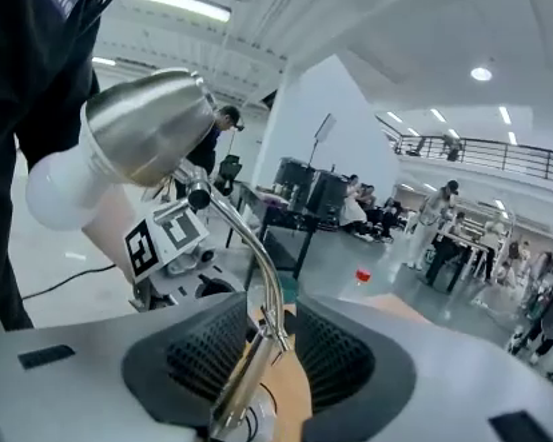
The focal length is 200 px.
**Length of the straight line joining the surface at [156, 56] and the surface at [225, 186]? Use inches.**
125

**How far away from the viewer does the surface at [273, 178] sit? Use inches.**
117

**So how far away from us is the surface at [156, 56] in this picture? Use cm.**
299

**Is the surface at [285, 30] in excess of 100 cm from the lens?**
yes

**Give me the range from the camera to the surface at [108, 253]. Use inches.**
9

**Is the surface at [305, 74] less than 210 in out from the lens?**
yes

